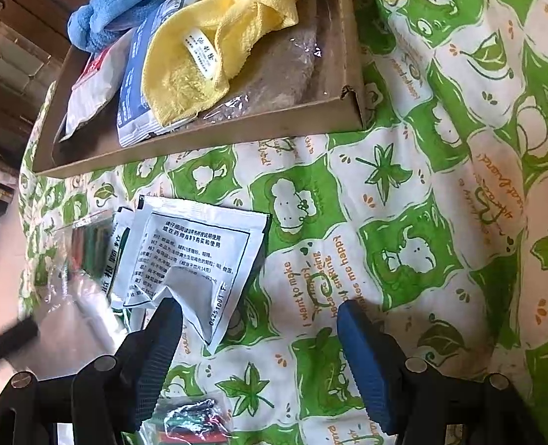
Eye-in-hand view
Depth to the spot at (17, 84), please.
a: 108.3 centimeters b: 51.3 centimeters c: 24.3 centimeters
a
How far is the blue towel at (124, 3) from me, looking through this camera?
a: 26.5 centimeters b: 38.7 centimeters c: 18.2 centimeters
c
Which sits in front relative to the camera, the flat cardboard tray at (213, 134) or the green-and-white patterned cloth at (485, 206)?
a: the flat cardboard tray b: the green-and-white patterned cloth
b
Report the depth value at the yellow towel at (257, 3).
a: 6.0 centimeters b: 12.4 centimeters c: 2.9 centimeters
b
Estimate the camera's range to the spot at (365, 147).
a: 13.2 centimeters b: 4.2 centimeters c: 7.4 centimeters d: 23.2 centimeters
a
